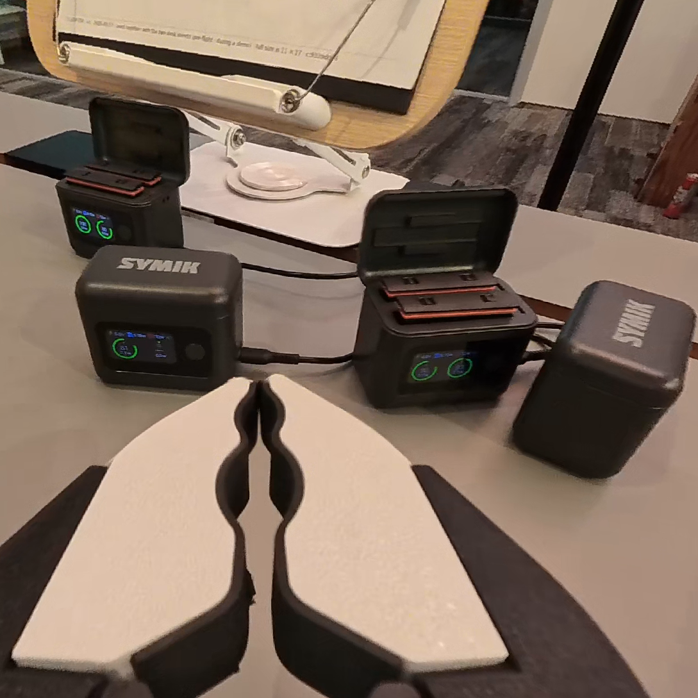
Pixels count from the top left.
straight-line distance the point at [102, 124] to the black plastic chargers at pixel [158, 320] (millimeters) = 206
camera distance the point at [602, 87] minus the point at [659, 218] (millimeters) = -1022
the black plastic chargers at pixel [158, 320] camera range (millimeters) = 233
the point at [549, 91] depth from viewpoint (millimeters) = 3687
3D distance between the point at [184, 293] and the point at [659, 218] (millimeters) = 2553
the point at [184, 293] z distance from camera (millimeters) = 229
